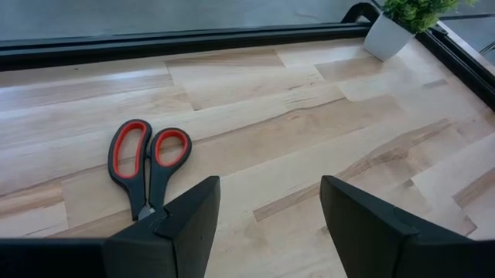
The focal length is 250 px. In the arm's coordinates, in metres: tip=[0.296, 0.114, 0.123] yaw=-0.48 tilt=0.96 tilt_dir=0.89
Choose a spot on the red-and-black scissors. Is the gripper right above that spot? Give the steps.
Red-and-black scissors: at (158, 179)
Going straight down, the gripper lands at: (218, 245)
Error right in the image ~ -0.060 m
Error up in the image ~ 0.053 m
Image right, in the arm's axes = (cos(yaw), sin(yaw)) = (cos(-0.48), sin(-0.48)) = (0.887, -0.462)
Image up, in the arm's axes = (-sin(yaw), cos(yaw)) = (0.462, 0.887)
Move = error right * image right + error up * image up = -0.060 * (0.887, -0.462) + 0.053 * (0.462, 0.887) = (-0.029, 0.075) m
Target = tip + move = (0.296, 0.114) + (-0.029, 0.075) = (0.267, 0.189) m
Distance to move = sqrt((-0.029)**2 + 0.075**2) = 0.080 m
Lined up (within 0.02 m)? 0.080 >= 0.02, so no
